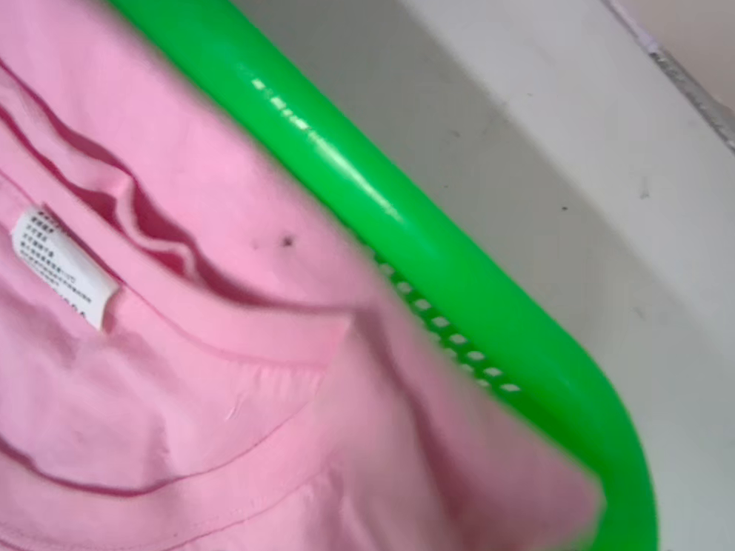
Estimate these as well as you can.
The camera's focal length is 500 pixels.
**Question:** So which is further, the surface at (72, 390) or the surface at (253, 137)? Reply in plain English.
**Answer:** Of the surface at (72, 390) and the surface at (253, 137), the more distant from the viewpoint is the surface at (72, 390).

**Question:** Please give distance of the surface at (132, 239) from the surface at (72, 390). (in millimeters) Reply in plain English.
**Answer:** The 3D distance between the surface at (132, 239) and the surface at (72, 390) comes to 51 mm.

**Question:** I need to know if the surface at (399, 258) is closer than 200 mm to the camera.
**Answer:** Yep.

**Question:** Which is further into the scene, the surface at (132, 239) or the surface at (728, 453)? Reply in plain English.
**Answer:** When the surface at (132, 239) and the surface at (728, 453) are compared by camera distance, the farther is the surface at (728, 453).

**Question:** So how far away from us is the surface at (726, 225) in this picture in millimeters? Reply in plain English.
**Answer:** The estimated depth of the surface at (726, 225) from the camera is 275 mm.

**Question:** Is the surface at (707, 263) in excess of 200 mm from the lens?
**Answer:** Yep.

